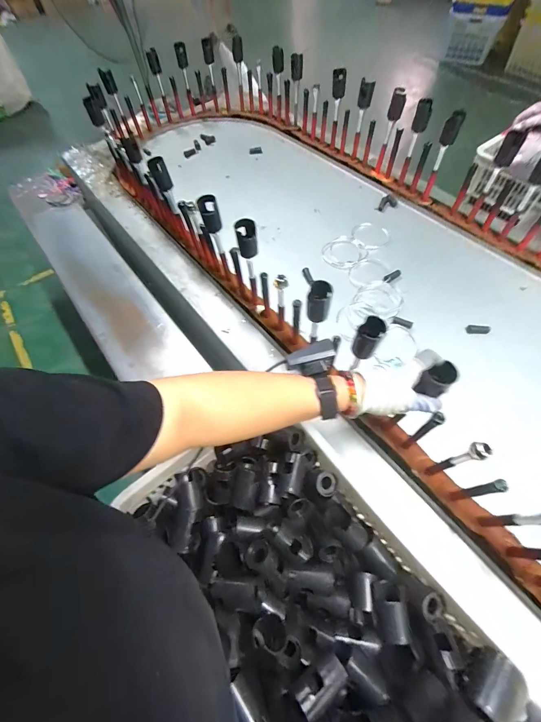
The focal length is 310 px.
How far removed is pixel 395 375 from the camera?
0.428m

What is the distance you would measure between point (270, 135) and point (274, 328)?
0.902m

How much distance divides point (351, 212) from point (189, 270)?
21.35 inches

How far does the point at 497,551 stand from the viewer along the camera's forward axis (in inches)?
19.92

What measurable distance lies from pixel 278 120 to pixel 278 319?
1.038 metres

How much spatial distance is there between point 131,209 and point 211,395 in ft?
3.102

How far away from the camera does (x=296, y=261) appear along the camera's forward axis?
38.26 inches

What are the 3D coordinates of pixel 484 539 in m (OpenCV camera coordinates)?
(0.353, 0.294, 0.514)

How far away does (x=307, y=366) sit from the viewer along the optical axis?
43.1 cm

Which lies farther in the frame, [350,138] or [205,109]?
[205,109]

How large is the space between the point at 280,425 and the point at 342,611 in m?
0.315

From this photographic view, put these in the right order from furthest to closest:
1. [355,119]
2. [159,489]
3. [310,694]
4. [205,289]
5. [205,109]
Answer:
[205,109]
[355,119]
[205,289]
[159,489]
[310,694]

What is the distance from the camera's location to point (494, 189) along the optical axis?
81.9 cm

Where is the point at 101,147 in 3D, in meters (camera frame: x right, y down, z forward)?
(-0.630, -0.794, 1.165)

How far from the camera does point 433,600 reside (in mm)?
436

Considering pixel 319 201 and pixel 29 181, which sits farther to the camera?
pixel 29 181

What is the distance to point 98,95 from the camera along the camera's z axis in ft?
3.465

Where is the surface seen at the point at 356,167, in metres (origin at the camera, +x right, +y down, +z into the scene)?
(0.304, -0.685, 1.106)

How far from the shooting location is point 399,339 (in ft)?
2.400

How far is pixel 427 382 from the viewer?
427 millimetres

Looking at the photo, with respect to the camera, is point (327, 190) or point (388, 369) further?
point (327, 190)

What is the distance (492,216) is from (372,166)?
1.430 ft

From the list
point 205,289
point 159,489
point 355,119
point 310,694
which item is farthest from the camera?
point 355,119
